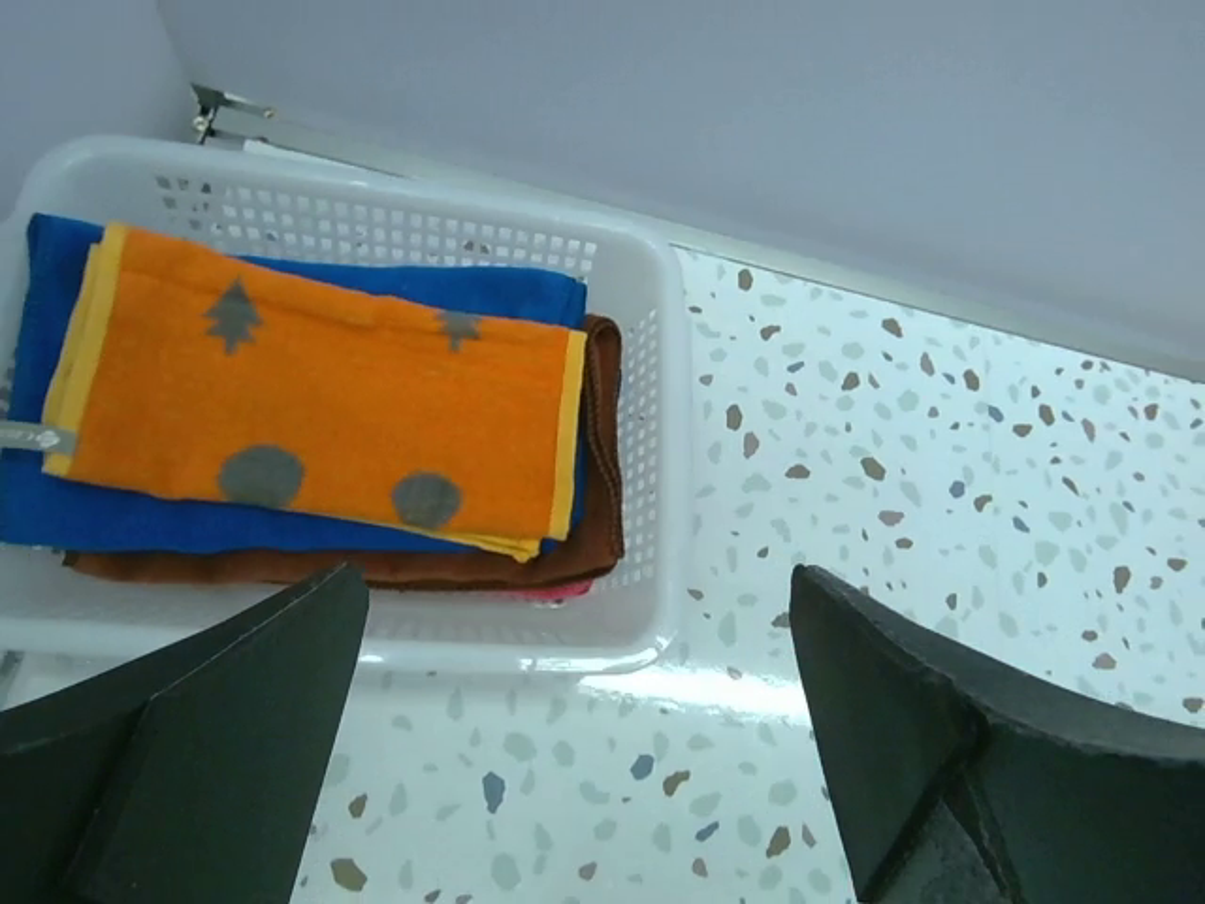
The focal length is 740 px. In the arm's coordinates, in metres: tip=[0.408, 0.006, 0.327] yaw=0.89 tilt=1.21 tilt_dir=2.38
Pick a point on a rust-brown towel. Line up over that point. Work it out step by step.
Rust-brown towel: pixel (592, 550)
Going straight down, the gripper lands at: (500, 669)
Offset right in the picture ≈ 0.048 m
Offset up in the picture ≈ 0.065 m
Picture right, in the arm's axes = (cos(yaw), sin(yaw)) = (cos(0.89), sin(0.89)) = (0.629, 0.777)
Picture up, in the arm's axes = (-sin(yaw), cos(yaw)) = (-0.777, 0.629)
Move = offset right · picture right + offset up · picture up = 0.048 · (0.629, 0.777) + 0.065 · (-0.777, 0.629) = (-0.020, 0.078) m
Goal = tip + move = (0.408, 0.006) + (-0.020, 0.078) = (0.388, 0.084) m
Distance to move = √((-0.020)² + 0.078²) = 0.081 m
Already lined up (within 0.02 m)? 0.081 ≥ 0.02, so no
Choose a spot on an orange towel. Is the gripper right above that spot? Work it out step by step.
Orange towel: pixel (219, 377)
Going straight down, the gripper lands at: (500, 669)
Offset right in the picture ≈ -0.151 m
Offset up in the picture ≈ 0.143 m
Picture right, in the arm's axes = (cos(yaw), sin(yaw)) = (cos(0.89), sin(0.89)) = (0.629, 0.777)
Picture up, in the arm's axes = (-sin(yaw), cos(yaw)) = (-0.777, 0.629)
Move = offset right · picture right + offset up · picture up = -0.151 · (0.629, 0.777) + 0.143 · (-0.777, 0.629) = (-0.206, -0.027) m
Goal = tip + move = (0.408, 0.006) + (-0.206, -0.027) = (0.202, -0.021) m
Distance to move = √((-0.206)² + (-0.027)²) = 0.208 m
Lined up (within 0.02 m)? 0.208 ≥ 0.02, so no
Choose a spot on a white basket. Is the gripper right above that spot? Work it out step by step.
White basket: pixel (232, 202)
Going straight down, the gripper lands at: (500, 669)
Offset right in the picture ≈ -0.163 m
Offset up in the picture ≈ 0.252 m
Picture right, in the arm's axes = (cos(yaw), sin(yaw)) = (cos(0.89), sin(0.89)) = (0.629, 0.777)
Picture up, in the arm's axes = (-sin(yaw), cos(yaw)) = (-0.777, 0.629)
Move = offset right · picture right + offset up · picture up = -0.163 · (0.629, 0.777) + 0.252 · (-0.777, 0.629) = (-0.298, 0.032) m
Goal = tip + move = (0.408, 0.006) + (-0.298, 0.032) = (0.110, 0.038) m
Distance to move = √((-0.298)² + 0.032²) = 0.300 m
Lined up (within 0.02 m)? 0.300 ≥ 0.02, so no
